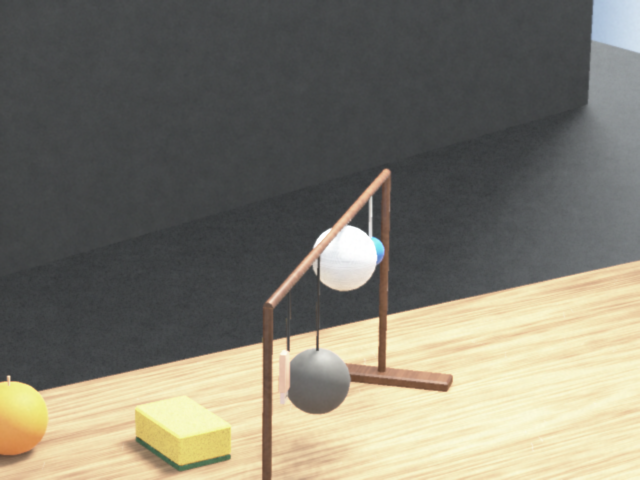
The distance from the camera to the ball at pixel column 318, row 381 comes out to 2.09m.
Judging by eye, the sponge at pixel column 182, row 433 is 2.17m from the camera.
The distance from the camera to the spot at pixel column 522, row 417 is 2.33m.
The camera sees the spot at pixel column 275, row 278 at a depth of 5.35m.
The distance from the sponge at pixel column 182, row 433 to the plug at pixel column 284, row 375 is 0.22m.
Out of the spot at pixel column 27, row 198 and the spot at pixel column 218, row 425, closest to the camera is the spot at pixel column 218, row 425.
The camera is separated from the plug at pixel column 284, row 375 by 1.99m.
